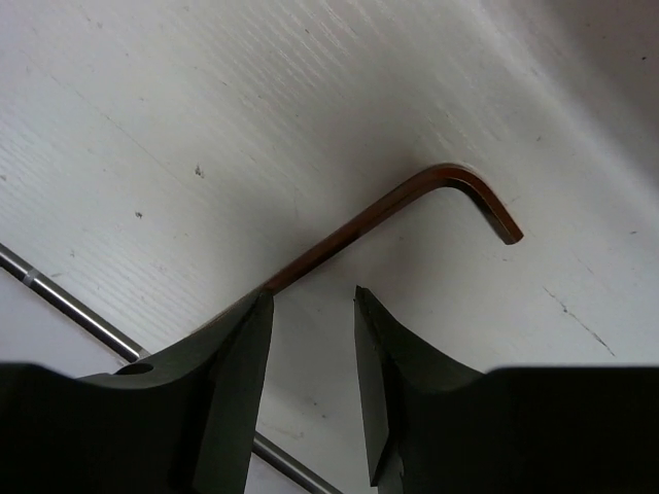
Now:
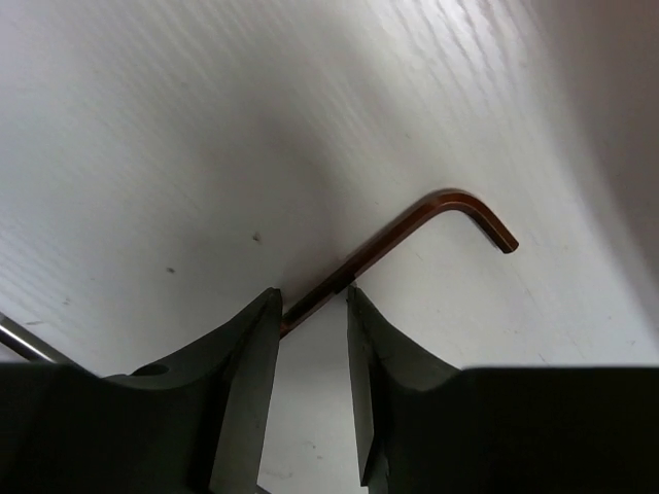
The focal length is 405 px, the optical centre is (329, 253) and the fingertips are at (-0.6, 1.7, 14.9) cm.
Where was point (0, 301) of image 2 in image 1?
[30, 255]
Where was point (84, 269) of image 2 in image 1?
[76, 220]
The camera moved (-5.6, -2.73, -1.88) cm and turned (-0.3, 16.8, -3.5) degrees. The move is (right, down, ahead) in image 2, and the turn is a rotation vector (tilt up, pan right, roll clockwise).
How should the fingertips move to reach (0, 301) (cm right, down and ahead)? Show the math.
Same point in image 1: (30, 255)
Lens distortion: small
With the camera's turn undone = (30, 255) rotated by (0.3, -16.8, 3.5) degrees = (-212, 224)
Shift in x = -212 - 0 = -212 px
Pixels from centre = -212 - 329 = -541 px
Depth = (focal length * move right - pixels from centre * move ahead) / shift = (405 * (-5.6) - (-541) * (-1.88)) / (-212) = (-2268 - 1017.08) / (-212) = -3285.08 / (-212) = 15.5 cm
Right of the camera ~ -12.8 cm
Down from the camera ~ 1.9 cm
Offset = (right, down, depth) - fingertips = (-12.8, 1.9, 15.5) - (-0.6, 1.7, 14.9) = (-12.2, 0.2, 0.6) cm
Between the fingers? no
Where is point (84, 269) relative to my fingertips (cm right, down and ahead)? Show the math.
Same point in image 1: (76, 220)
Lens distortion: small
With the camera's turn undone = (76, 220) rotated by (0.3, -16.8, 3.5) degrees = (-130, 184)
Shift in x = -130 - 84 = -214 px
Pixels from centre = -130 - 329 = -459 px
Depth = (focal length * move right - pixels from centre * move ahead) / shift = (405 * (-5.6) - (-459) * (-1.88)) / (-214) = (-2268 - 862.92) / (-214) = -3130.92 / (-214) = 14.6 cm
Right of the camera = (x - centre x) * depth / focal length = (84 - 329) * 14.6 / 405 = -8.8 cm
Down from the camera = (y - centre y) * depth / focal length = (269 - 253) * 14.6 / 405 = 0.6 cm
Offset = (right, down, depth) - fingertips = (-8.8, 0.6, 14.6) - (-0.6, 1.7, 14.9) = (-8.2, -1.1, -0.3) cm
Between the fingers? no
